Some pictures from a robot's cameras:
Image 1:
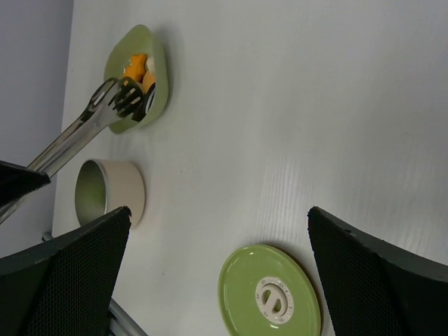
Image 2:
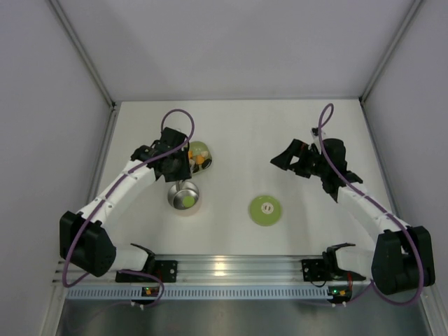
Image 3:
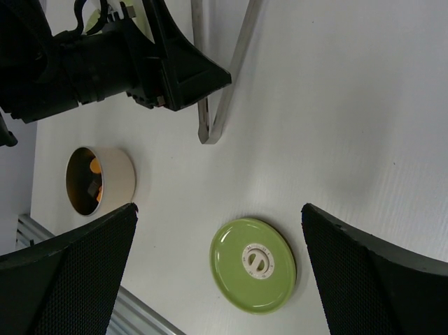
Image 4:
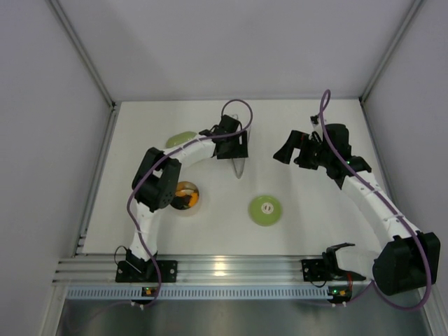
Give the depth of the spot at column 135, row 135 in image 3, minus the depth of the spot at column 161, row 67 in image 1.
7.2 centimetres.
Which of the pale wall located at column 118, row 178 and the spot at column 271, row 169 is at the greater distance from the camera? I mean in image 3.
The pale wall located at column 118, row 178.
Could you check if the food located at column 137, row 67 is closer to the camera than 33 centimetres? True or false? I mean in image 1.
False.
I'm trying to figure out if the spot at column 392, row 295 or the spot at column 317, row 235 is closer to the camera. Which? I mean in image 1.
The spot at column 392, row 295.
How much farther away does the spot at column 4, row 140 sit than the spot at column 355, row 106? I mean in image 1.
Approximately 45.0 centimetres.
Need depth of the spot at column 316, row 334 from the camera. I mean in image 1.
Approximately 24.4 centimetres.
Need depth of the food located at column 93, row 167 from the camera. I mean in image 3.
Approximately 47.4 centimetres.
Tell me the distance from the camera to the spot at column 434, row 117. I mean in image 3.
Approximately 23.8 centimetres.
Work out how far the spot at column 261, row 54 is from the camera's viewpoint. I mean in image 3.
Approximately 33.0 centimetres.
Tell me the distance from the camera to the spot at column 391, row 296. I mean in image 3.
Approximately 6.6 centimetres.
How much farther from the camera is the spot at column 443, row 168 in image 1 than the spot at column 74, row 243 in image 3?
10.8 centimetres.
